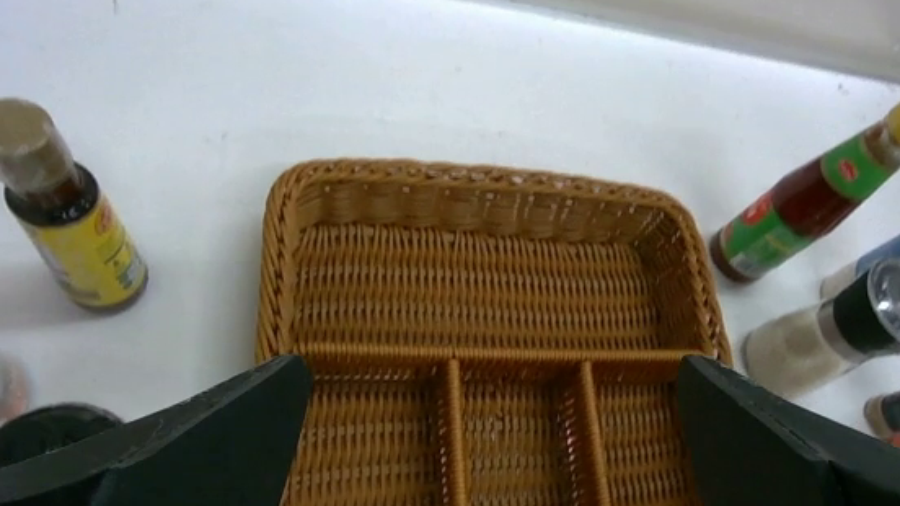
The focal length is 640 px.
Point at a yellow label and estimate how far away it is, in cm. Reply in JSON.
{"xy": [92, 257], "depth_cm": 31.9}
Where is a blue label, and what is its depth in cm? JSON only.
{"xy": [897, 242], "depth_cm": 48.9}
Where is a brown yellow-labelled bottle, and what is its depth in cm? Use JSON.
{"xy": [52, 193], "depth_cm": 27.5}
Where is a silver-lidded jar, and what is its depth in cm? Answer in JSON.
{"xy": [889, 314], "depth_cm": 38.9}
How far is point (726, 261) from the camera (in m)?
0.519
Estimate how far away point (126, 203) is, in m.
0.404
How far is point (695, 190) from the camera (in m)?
0.559
